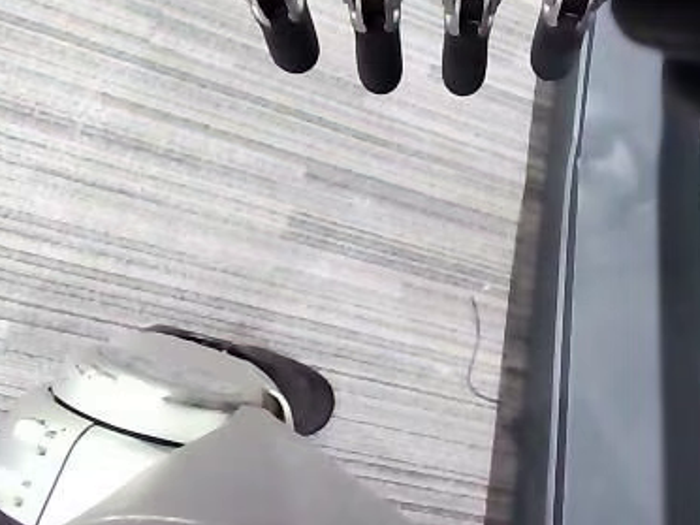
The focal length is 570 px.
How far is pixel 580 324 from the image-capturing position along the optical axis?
0.472 metres

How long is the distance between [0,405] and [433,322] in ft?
1.195

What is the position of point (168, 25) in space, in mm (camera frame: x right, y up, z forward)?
(-186, 248, 618)

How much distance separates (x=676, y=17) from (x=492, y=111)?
643 mm

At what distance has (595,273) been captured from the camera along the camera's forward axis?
49.0 cm

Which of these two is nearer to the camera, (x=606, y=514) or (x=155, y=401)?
(x=155, y=401)

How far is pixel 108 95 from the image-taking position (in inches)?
23.16

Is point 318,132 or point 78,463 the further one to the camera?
point 318,132

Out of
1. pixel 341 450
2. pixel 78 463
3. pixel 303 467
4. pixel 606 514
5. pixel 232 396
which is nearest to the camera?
pixel 303 467

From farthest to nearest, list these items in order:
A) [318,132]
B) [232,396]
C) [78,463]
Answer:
[318,132]
[232,396]
[78,463]

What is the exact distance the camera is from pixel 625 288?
489 millimetres

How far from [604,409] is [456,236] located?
0.239 metres

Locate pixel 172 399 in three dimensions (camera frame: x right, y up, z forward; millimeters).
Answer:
(-69, -54, 250)

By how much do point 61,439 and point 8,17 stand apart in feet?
1.685

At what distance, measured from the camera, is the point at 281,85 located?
625mm

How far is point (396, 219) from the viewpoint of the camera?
0.607m

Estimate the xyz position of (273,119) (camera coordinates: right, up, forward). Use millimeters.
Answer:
(-78, 151, 612)

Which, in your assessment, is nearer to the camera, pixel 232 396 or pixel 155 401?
pixel 155 401

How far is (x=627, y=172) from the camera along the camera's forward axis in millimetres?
528

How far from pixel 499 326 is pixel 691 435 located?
0.669ft

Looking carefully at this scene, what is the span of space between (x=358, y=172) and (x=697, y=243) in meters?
0.351

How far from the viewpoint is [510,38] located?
0.704 m

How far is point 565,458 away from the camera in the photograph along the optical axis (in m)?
0.434
